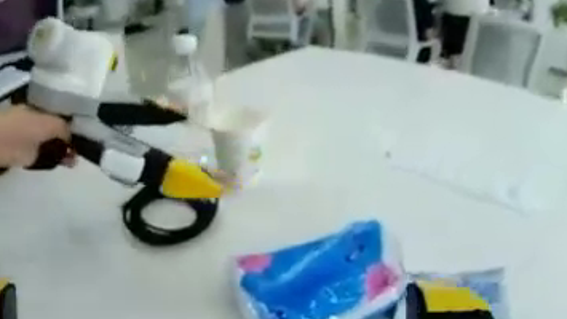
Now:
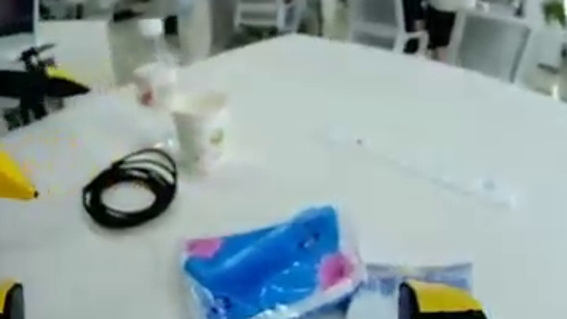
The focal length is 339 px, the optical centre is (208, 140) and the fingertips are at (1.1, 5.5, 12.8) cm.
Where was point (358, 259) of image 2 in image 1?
[402, 269]
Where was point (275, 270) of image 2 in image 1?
[326, 282]
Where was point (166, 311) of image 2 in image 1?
out of view
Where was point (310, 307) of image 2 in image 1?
[359, 316]
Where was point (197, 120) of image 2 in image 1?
[235, 136]
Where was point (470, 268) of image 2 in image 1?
[502, 273]
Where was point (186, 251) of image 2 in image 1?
[238, 267]
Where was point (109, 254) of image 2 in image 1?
[154, 272]
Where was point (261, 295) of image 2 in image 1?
[311, 307]
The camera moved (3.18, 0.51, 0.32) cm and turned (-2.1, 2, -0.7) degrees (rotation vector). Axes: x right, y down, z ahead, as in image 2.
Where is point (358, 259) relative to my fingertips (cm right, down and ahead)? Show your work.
Match in image 1: (402, 269)
Lens distortion: too large to triangulate
Depth by eye ≈ 23.3 cm
Right of the camera ≈ 11.7 cm
Down from the camera ≈ 9.2 cm
Offset = (right, down, depth) - fingertips = (11.7, 9.2, 23.3) - (1.1, 5.5, 12.8) = (10.6, 3.7, 10.5) cm
Between the fingers? no
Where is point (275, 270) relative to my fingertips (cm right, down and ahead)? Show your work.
Match in image 1: (326, 282)
Lens distortion: too large to triangulate
Depth by eye ≈ 24.5 cm
Right of the camera ≈ 5.2 cm
Down from the camera ≈ 10.0 cm
Offset = (right, down, depth) - fingertips = (5.2, 10.0, 24.5) - (1.1, 5.5, 12.8) = (4.1, 4.5, 11.7) cm
Between the fingers? no
